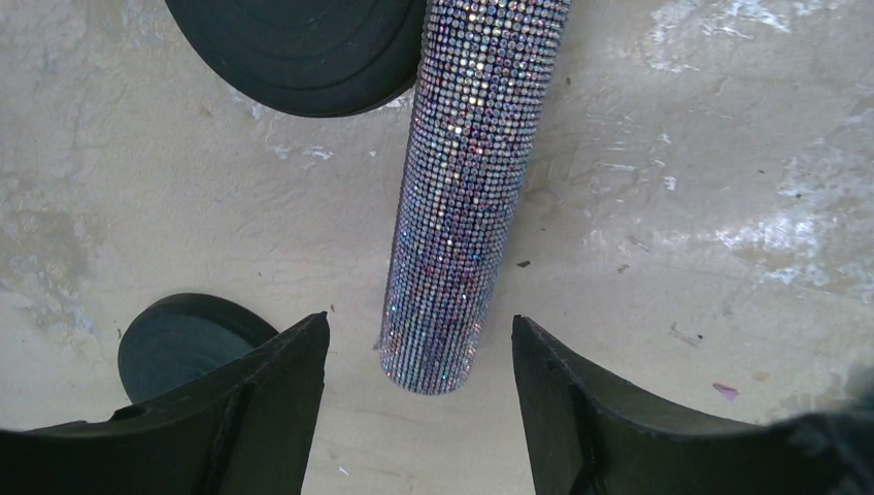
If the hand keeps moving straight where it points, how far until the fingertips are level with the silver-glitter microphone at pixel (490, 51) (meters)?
Around 0.034 meters forward.
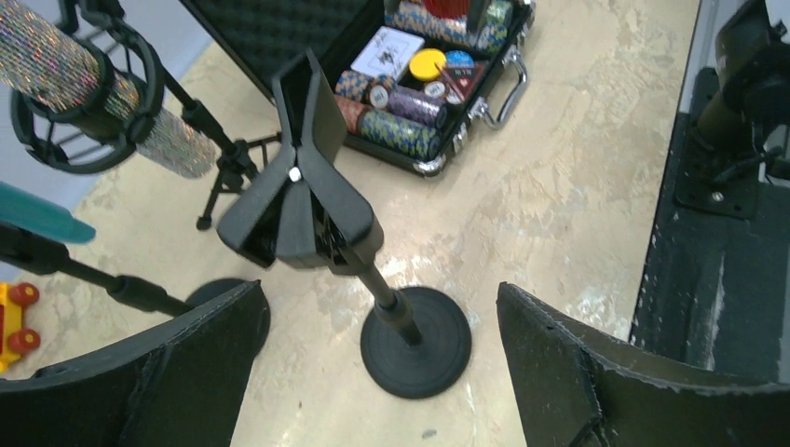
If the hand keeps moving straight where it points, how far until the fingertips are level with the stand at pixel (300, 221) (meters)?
Around 0.006 meters forward.
